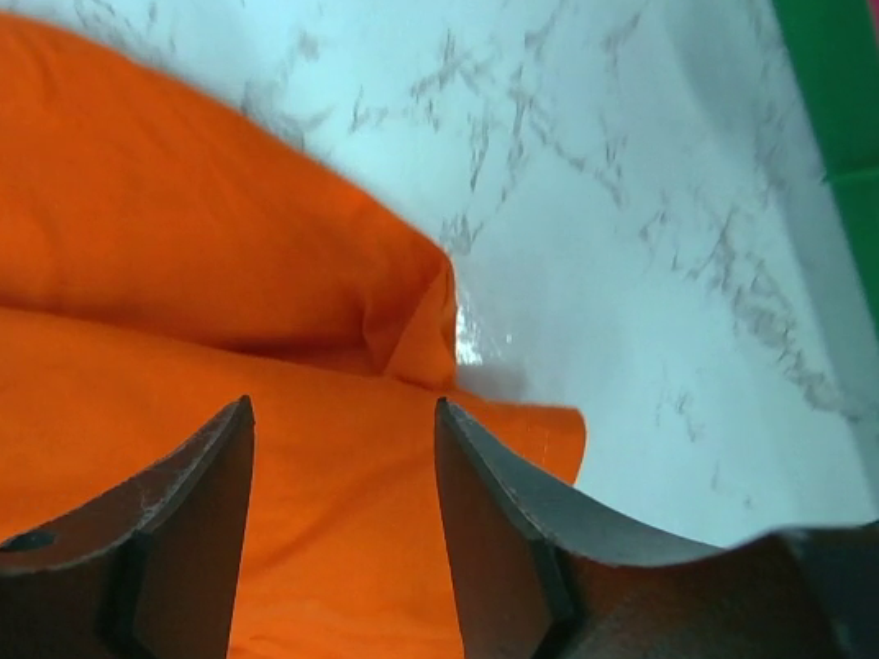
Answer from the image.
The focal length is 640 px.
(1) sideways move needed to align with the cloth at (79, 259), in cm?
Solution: Measured sideways from the fingers, the position of the cloth at (79, 259) is 8.8 centimetres left.
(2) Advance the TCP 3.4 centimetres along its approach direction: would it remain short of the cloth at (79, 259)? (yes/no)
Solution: yes
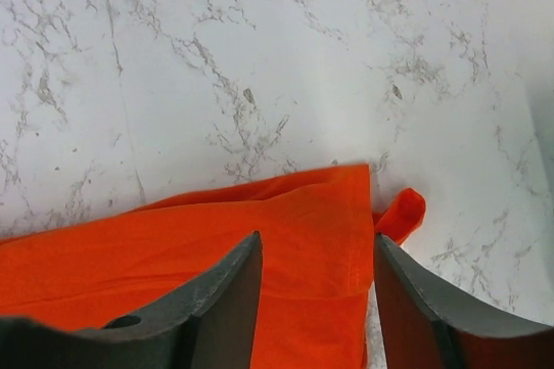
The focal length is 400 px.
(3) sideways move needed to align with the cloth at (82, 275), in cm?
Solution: Measured sideways from the fingers, the position of the cloth at (82, 275) is 19.9 centimetres left.
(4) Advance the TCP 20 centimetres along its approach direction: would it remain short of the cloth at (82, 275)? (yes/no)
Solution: no
